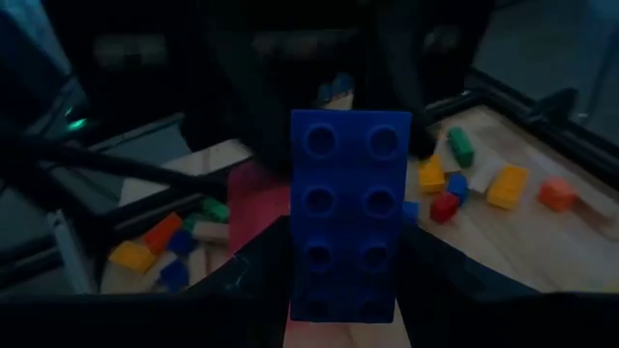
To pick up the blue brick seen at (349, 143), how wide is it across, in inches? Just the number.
1.2
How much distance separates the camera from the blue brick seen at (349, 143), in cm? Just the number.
8.5
